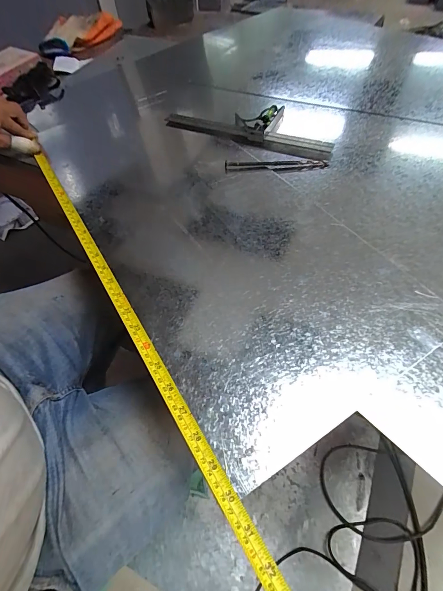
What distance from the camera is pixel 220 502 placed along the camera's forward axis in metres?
0.236

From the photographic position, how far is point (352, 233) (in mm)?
385

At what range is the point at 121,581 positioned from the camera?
721 mm

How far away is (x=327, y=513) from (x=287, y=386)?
70.5 centimetres

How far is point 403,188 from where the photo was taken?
1.377ft

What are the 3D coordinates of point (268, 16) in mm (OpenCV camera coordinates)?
(171, -1007, 1120)

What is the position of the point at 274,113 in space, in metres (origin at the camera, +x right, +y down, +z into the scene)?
(0.095, -0.330, 0.564)

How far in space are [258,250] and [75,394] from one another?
34.6 cm

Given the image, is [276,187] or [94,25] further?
[94,25]

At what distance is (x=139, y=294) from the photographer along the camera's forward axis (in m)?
0.355

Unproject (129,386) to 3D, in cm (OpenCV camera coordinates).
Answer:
(-14.3, 14.1, 48.2)

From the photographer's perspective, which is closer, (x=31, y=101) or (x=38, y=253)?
(x=31, y=101)

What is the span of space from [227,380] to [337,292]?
15.2 cm

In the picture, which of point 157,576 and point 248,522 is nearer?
point 248,522

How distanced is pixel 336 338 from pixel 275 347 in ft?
0.199

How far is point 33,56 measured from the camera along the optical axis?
0.758 meters

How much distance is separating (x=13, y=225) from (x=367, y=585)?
6.043 feet

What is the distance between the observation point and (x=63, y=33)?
2.969ft

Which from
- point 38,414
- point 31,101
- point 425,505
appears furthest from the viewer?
point 425,505

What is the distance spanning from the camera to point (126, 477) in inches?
14.78

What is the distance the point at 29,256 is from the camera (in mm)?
1739

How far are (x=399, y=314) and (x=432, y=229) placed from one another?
0.468ft

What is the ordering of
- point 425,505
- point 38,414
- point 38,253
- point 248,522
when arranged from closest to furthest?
point 248,522 → point 38,414 → point 425,505 → point 38,253
